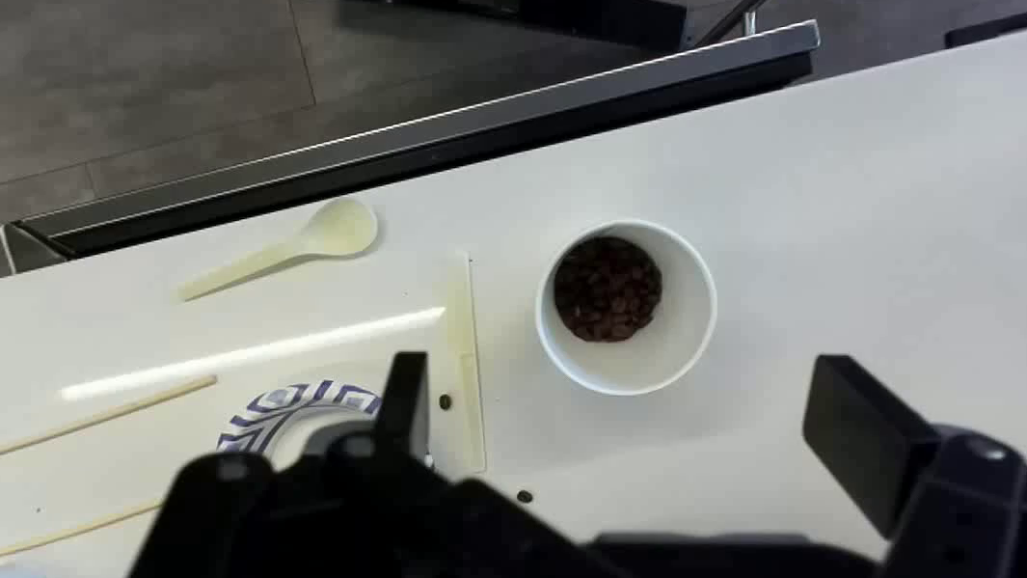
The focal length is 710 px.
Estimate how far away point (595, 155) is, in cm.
45.4
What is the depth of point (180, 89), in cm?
135.2
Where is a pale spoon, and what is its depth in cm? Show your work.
Location: (314, 239)
Edge pixels: (188, 281), (377, 217)
Size in pixels = sqrt((377 - 188)^2 + (281 - 217)^2) = 200 px
Real size ≈ 13.9 cm
Depth = focal length * real size / size in pixels = 710 * 13.9 / 200 = 49.3 cm
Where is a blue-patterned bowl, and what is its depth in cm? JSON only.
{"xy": [284, 411], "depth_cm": 45.3}
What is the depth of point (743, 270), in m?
0.46
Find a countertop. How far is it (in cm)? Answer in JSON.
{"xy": [902, 209], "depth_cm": 44.5}
